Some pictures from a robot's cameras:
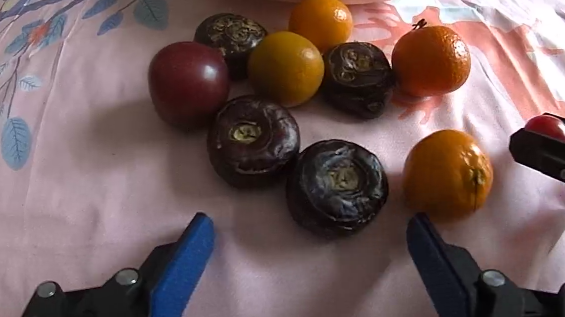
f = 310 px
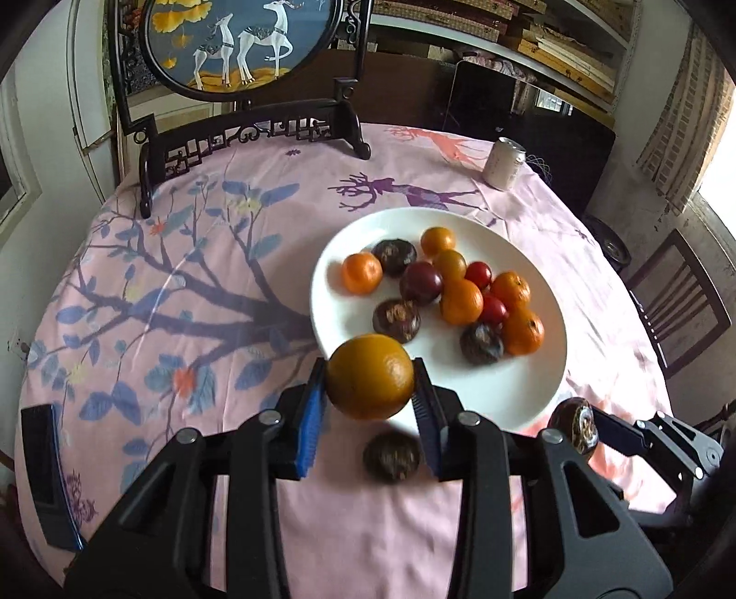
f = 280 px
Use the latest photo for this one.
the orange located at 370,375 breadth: 0.034 meters
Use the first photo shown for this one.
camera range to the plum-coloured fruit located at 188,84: 0.120 meters
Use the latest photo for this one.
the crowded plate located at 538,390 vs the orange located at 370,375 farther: The crowded plate
